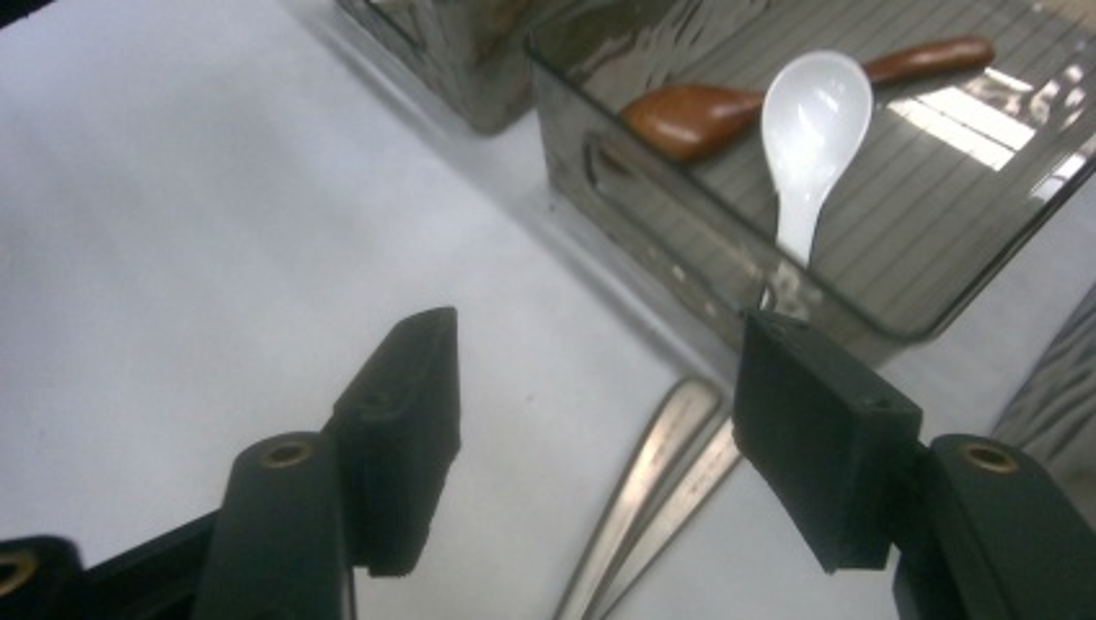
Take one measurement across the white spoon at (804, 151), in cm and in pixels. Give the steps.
True size ~ 3.5 cm
Edge pixels: (764, 133), (844, 169)
Size in the image = sqrt((844 - 764)**2 + (169 - 133)**2) = 88 px
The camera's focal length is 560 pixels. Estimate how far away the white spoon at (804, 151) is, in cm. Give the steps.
Depth = focal length * true size / size in the image = 560 * 3.5 / 88 = 22.3 cm
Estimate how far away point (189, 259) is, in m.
0.259
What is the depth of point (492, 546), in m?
0.197
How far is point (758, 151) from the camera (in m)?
0.248
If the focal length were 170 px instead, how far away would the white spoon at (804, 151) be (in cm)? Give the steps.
Depth = focal length * true size / size in the image = 170 * 3.5 / 88 = 6.8 cm
